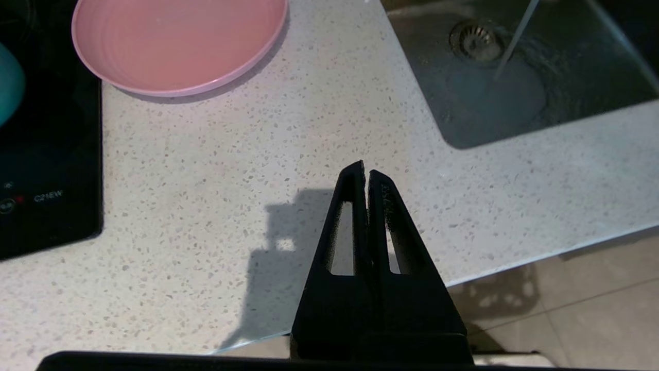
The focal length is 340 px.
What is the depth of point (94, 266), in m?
0.26
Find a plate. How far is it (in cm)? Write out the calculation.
Location: (177, 43)
Edge pixels: (74, 48), (270, 48)
Span in pixels = 270 - 74 = 196 px
Real span ≈ 18.0 cm
Depth = focal length * real span / span in pixels = 340 * 18.0 / 196 = 31.2 cm
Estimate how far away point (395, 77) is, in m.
0.31
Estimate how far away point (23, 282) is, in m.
0.25
